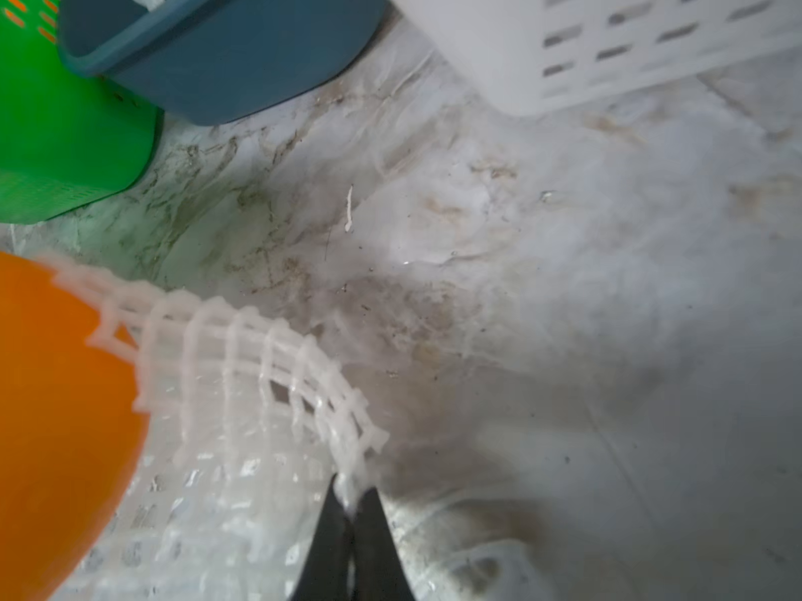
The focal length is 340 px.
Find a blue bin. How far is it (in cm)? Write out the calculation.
Location: (216, 57)
Edge pixels: (63, 61), (350, 61)
Apparent span = 350 − 63 = 287 px
Real span ≈ 12.4 cm
Depth = focal length × real span / apparent span = 340 × 12.4 / 287 = 14.7 cm
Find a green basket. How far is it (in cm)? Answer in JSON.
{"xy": [9, 141], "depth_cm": 16.4}
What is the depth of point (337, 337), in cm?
13.9
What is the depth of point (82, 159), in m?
0.195
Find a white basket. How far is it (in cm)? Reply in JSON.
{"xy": [545, 53], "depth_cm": 8.1}
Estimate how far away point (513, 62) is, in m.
0.084
